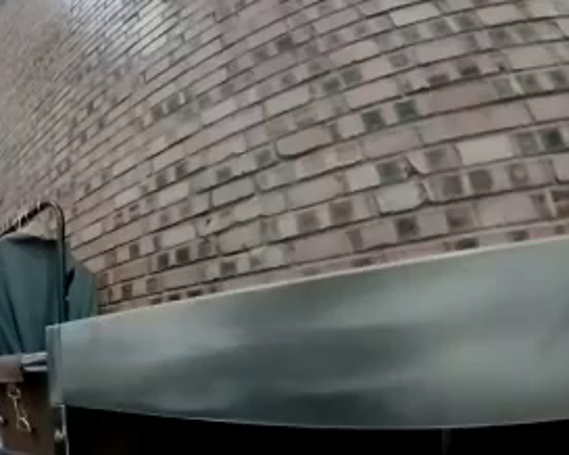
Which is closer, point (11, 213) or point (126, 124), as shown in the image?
point (126, 124)

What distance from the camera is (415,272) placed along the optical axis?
15.3 centimetres

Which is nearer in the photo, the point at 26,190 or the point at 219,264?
the point at 219,264

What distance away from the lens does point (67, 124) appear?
118.6 cm

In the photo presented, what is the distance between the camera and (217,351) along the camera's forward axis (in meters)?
0.171

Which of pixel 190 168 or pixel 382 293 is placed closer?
pixel 382 293

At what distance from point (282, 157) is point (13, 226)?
896 mm

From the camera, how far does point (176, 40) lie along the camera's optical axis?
40.53 inches

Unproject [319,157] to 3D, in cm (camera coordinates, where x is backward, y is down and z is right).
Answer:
(-76.1, -15.5, 8.1)

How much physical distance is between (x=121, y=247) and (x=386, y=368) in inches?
36.94

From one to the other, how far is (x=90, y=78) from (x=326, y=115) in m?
1.042

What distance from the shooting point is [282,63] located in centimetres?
85.9

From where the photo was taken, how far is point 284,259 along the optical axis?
28.56 inches

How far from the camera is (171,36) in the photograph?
1.044 m

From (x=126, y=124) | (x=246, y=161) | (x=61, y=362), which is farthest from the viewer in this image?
(x=126, y=124)

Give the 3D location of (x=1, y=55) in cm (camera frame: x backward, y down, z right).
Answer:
(-189.3, -164.6, -207.0)

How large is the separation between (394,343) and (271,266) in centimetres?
59.1

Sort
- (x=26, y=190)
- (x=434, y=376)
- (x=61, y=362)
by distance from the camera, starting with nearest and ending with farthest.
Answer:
(x=434, y=376)
(x=61, y=362)
(x=26, y=190)

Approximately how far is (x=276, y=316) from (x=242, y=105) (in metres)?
0.799

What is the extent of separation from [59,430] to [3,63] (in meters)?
2.912

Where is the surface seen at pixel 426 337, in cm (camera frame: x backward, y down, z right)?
(-14.4, 4.5, 6.7)

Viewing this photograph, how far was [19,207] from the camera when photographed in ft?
4.007

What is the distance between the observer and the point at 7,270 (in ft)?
1.925
